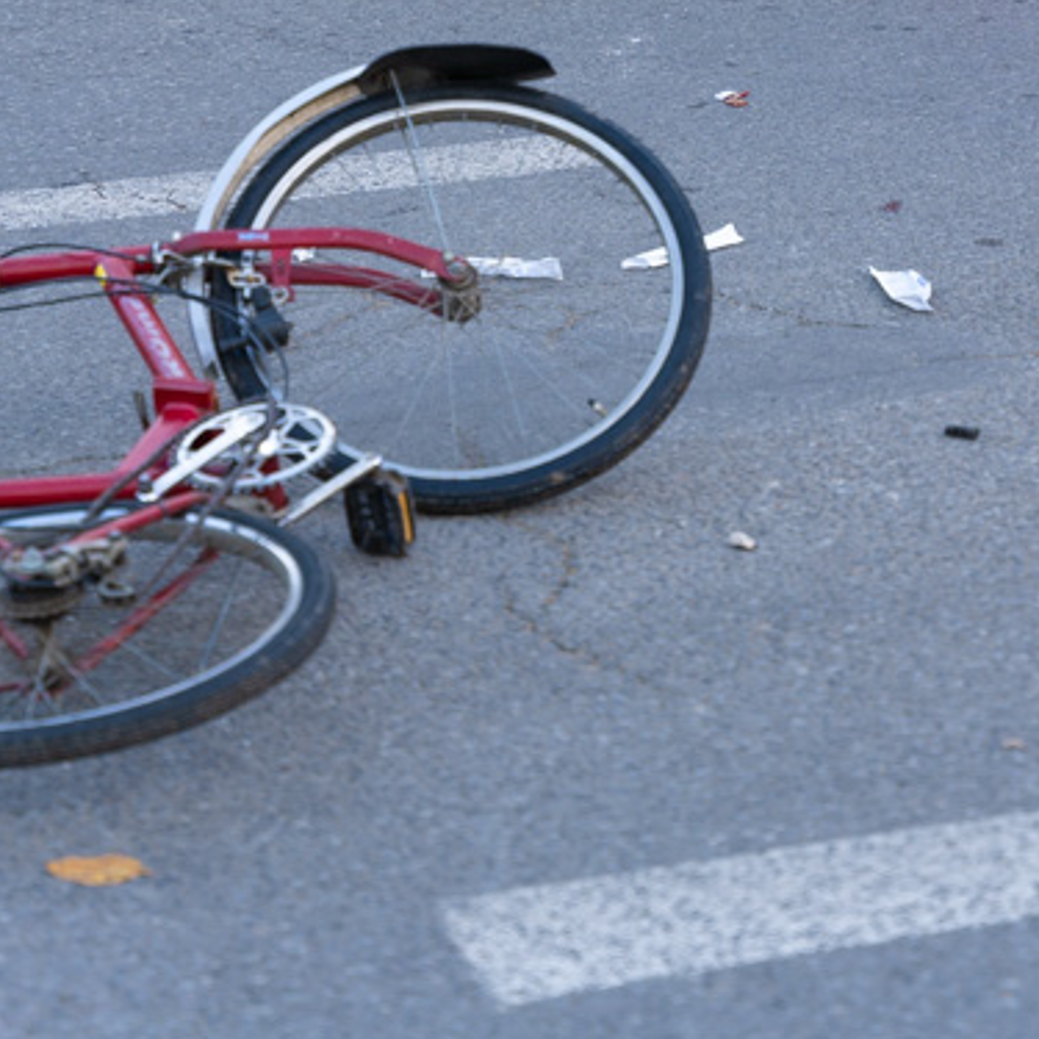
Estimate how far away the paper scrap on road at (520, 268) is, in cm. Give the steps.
Opposite edges: (473, 267), (562, 268)
Physical span ~ 15.4 cm
Span in pixels = sqrt((562 - 473)**2 + (268 - 267)**2) = 89 px
Focal length ~ 2750 px
Distance from the camera = focal length * physical span / span in pixels = 2750 * 15.4 / 89 = 475.8 cm
